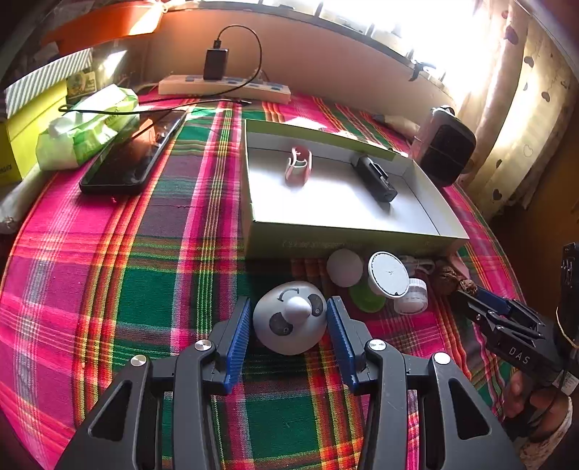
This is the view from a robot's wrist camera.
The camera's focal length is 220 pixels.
Sliding the pink clip over to the white round gadget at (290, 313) would move it in the image in this vertical direction: down.
The white round gadget is the target; the vertical direction the phone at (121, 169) needs to travel in the image is down.
Left/right direction to push the pink clip to the phone: left.
direction to move the phone to reach the white round gadget, left or right: right
